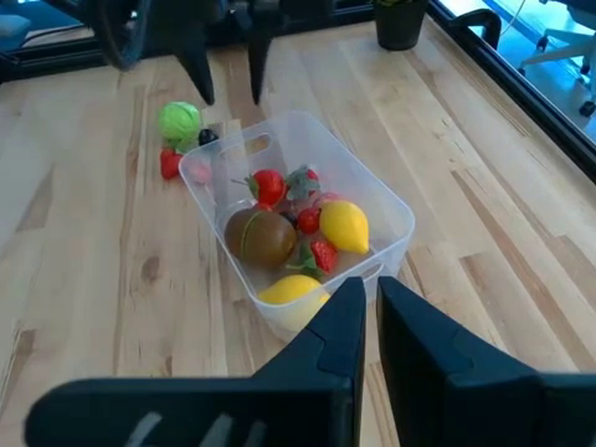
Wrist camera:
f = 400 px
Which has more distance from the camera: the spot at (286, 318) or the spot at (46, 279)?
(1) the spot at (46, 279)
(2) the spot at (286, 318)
(1)

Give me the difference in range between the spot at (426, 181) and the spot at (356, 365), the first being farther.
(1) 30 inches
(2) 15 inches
(2)

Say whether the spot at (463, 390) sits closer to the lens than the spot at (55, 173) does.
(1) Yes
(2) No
(1)

